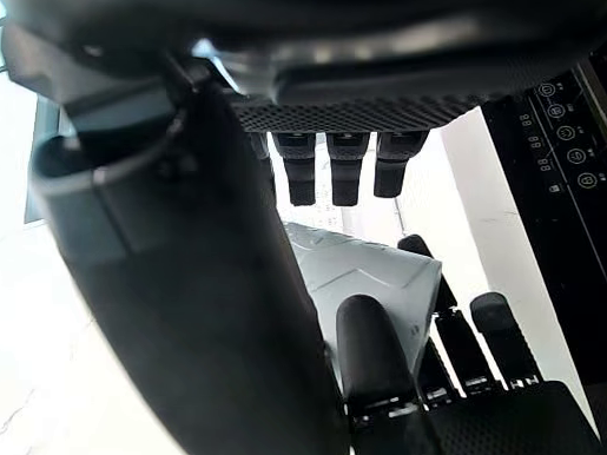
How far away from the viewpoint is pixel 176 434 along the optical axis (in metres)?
0.066

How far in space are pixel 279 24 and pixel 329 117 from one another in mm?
34

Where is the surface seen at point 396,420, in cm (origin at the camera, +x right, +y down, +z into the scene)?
(2.4, 5.0, 9.1)

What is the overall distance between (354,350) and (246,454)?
4.5cm

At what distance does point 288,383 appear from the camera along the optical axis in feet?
0.217

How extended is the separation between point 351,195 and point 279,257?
0.335 feet

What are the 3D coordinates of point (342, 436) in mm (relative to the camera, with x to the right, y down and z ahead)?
(9, 50, 84)

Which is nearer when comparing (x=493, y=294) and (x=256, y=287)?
(x=256, y=287)

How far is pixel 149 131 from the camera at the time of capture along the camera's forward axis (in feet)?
0.164

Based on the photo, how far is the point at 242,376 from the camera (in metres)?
0.062

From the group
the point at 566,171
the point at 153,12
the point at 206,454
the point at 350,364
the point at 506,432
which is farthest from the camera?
the point at 566,171

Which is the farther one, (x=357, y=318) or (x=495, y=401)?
(x=495, y=401)

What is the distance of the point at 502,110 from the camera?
38.6 centimetres

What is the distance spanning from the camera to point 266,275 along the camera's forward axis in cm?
5.9

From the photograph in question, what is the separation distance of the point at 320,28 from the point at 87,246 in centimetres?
4.4

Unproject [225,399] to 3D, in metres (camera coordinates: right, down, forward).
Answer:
(-0.014, 0.030, 0.064)

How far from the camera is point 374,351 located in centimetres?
10.4

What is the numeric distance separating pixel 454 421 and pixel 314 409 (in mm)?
117

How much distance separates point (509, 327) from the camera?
0.167 metres

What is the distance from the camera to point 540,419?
0.463ft

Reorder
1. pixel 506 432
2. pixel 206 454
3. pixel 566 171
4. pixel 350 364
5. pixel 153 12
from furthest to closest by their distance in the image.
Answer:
pixel 566 171, pixel 506 432, pixel 350 364, pixel 206 454, pixel 153 12

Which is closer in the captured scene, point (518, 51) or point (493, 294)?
point (518, 51)
